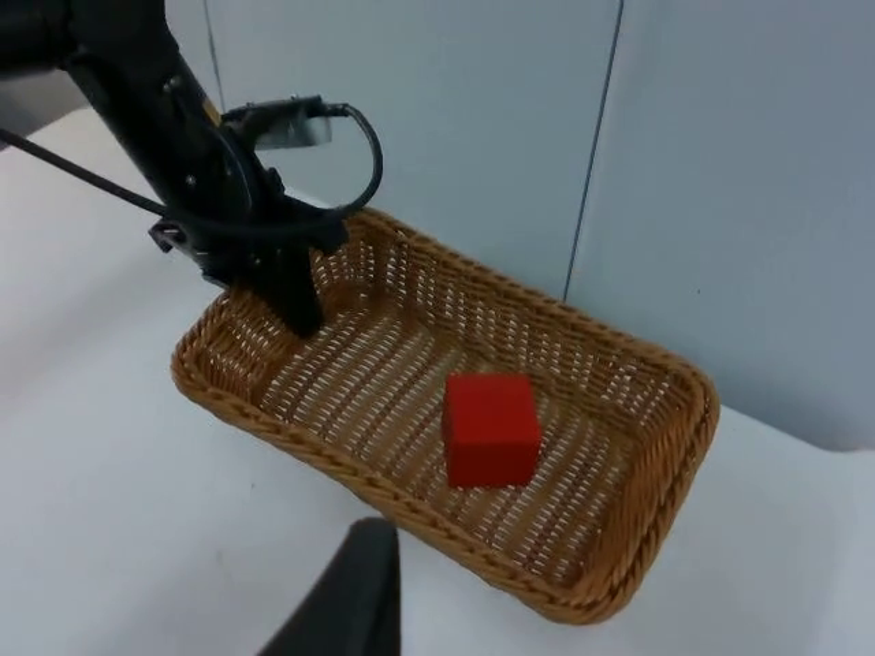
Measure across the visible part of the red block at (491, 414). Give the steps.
Real size ≈ 8.0 cm
Opposite edges: (491, 375), (491, 485)
Apparent size = 485 - 375 = 110 px
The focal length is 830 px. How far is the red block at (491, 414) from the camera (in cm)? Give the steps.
Distance = focal length · real size / apparent size = 830 · 8.0 / 110 = 60.4 cm
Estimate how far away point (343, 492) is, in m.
0.62
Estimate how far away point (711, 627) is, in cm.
56.4
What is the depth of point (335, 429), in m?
0.64
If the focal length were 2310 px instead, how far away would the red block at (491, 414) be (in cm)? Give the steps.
Distance = focal length · real size / apparent size = 2310 · 8.0 / 110 = 168.0 cm
